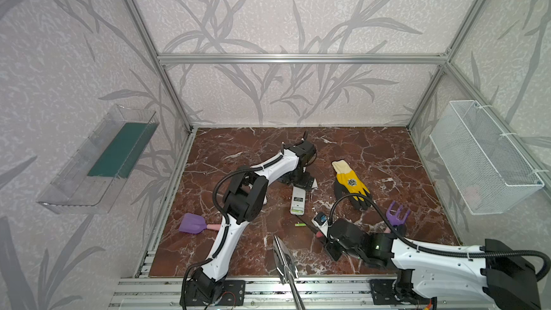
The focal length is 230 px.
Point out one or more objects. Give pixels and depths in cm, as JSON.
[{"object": "purple toy shovel pink handle", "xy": [189, 218], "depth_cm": 91.6}]
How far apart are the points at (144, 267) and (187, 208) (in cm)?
23.9
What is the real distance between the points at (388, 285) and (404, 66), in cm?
87.3
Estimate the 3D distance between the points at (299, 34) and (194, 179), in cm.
76.3
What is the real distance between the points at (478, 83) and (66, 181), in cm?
132.7
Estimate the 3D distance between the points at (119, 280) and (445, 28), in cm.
148.5
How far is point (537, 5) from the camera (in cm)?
64.8
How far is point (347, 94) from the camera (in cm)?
115.0
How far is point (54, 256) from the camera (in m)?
0.57
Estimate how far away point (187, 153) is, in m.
1.15
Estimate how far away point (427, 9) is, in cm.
85.3
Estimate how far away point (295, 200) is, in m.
0.96
